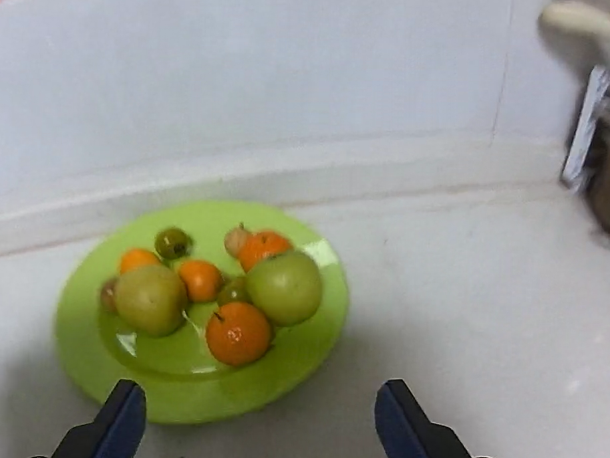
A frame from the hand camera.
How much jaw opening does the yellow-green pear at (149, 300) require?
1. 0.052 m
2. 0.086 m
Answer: 1. 0.052 m
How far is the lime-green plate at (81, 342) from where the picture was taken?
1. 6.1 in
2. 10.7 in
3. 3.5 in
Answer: 2. 10.7 in
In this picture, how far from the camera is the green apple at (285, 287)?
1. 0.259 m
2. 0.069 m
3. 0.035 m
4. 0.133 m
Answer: 1. 0.259 m
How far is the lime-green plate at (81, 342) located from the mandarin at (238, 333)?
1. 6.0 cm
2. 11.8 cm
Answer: 2. 11.8 cm
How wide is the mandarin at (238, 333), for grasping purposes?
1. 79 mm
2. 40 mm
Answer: 2. 40 mm
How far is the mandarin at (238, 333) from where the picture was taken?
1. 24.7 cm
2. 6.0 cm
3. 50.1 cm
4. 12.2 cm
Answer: 1. 24.7 cm
